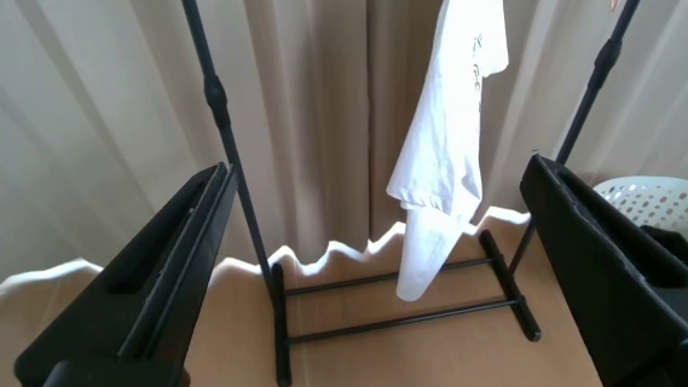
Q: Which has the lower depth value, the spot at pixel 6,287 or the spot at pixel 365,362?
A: spot at pixel 365,362
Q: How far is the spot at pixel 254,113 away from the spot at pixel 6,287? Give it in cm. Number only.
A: 112.2
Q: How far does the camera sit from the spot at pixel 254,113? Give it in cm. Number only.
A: 99.0
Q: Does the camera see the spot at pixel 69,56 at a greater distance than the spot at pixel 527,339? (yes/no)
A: no
